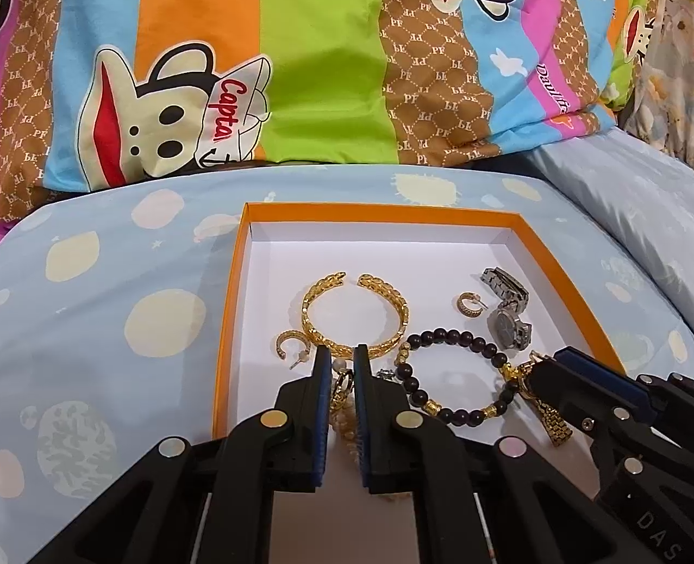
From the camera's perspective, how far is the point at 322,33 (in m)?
0.287

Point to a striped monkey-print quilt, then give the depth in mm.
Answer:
[320, 50], 292 mm

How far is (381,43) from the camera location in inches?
12.76

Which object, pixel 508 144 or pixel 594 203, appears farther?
pixel 508 144

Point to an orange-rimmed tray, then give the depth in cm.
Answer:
(227, 328), 14.1 cm

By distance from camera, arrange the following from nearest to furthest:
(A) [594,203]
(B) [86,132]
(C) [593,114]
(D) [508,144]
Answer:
(B) [86,132] → (A) [594,203] → (D) [508,144] → (C) [593,114]

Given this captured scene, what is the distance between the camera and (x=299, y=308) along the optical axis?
7.31 inches

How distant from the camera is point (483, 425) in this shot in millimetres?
147

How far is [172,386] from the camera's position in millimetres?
142

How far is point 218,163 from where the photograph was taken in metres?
0.295

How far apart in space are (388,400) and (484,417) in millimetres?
88

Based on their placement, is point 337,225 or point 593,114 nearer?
point 337,225

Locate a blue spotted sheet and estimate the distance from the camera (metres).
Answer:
(86, 328), 0.152 metres

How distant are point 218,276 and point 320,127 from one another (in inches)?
8.43

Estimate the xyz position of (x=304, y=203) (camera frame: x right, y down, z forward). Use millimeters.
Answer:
(-28, -50, 210)

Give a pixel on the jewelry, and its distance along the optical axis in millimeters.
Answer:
(355, 314), 188 millimeters

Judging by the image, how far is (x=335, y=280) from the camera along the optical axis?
0.200 metres

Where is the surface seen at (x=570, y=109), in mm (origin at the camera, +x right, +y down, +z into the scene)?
(383, -288, 419)

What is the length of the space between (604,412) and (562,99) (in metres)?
0.548

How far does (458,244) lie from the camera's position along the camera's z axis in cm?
24.3

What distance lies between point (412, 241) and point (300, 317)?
0.103 m
